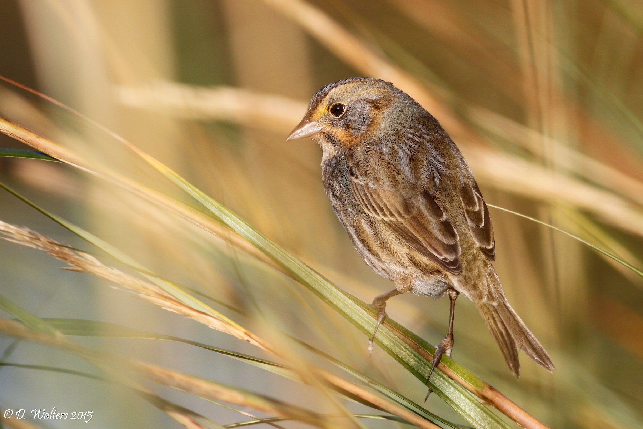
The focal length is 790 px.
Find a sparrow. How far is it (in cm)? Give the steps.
Pixel: (412, 206)
Edges: (330, 85), (517, 375)
Span in pixels = sqrt((517 - 330)**2 + (375 - 85)**2) = 345 px
Physical span ~ 10.6 cm
Distance from the camera = focal length * physical span / span in pixels = 790 * 10.6 / 345 = 24.3 cm
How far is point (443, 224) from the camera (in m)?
0.231
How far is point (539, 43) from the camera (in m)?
0.244
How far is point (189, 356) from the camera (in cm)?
26.0
